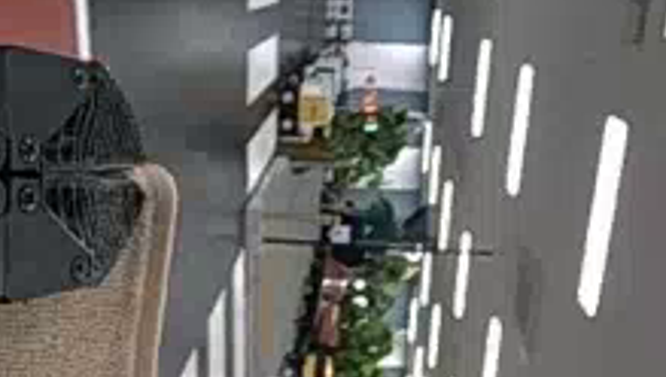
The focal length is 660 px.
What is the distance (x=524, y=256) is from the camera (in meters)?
5.87

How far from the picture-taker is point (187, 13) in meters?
4.36

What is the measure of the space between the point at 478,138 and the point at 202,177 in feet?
14.72

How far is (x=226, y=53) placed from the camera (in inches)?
221.00

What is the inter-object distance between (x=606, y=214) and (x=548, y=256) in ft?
4.15

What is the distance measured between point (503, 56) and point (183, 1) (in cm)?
416.3

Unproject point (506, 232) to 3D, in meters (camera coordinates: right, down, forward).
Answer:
(1.769, 0.447, 6.641)

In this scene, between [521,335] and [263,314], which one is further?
[263,314]

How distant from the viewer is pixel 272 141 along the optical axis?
837.8 cm

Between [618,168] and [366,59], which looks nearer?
[618,168]

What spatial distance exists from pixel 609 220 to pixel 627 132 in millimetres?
556

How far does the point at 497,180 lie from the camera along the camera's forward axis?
7221 millimetres

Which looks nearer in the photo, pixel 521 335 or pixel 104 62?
pixel 104 62

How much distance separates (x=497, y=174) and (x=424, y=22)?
24.808 ft

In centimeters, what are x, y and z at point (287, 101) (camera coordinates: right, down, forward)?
(-61.0, -118.7, 902.5)

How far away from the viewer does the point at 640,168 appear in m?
3.50

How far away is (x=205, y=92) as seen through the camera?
497.8 centimetres

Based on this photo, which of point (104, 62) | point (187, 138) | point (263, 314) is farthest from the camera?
point (263, 314)

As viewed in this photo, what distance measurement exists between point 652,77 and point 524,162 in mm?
2705

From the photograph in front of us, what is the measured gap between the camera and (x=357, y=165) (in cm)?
914.3

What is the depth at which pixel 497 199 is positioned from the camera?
23.478 ft

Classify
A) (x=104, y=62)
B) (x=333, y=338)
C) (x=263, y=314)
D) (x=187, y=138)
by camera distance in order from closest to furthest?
(x=104, y=62)
(x=187, y=138)
(x=263, y=314)
(x=333, y=338)

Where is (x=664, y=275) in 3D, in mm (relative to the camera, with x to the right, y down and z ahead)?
(1625, 425, 3148)
